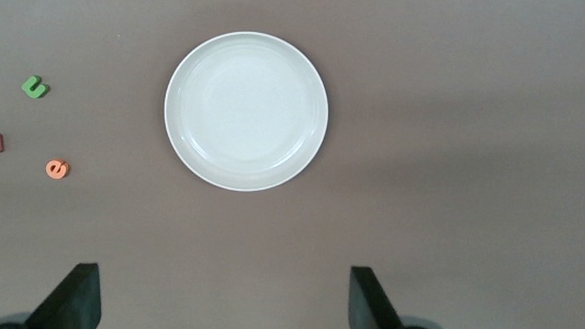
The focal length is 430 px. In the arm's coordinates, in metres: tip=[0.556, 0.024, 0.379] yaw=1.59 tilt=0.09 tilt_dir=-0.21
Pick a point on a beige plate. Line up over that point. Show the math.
Beige plate: at (247, 111)
Where the gripper would land: (250, 107)
Offset right in the image ~ -0.005 m
Offset up in the image ~ -0.005 m
Image right, in the arm's axes = (cos(yaw), sin(yaw)) = (cos(1.59), sin(1.59)) = (-0.019, 1.000)
Image up, in the arm's axes = (-sin(yaw), cos(yaw)) = (-1.000, -0.019)
Move = offset right * image right + offset up * image up = -0.005 * (-0.019, 1.000) + (-0.005) * (-1.000, -0.019) = (0.005, -0.005) m
New position = tip + move = (0.556, 0.024) + (0.005, -0.005) = (0.561, 0.019) m
Distance to move = sqrt(0.005**2 + (-0.005)**2) = 0.007 m
Lined up already (within 0.02 m)? 0.007 < 0.02, so yes
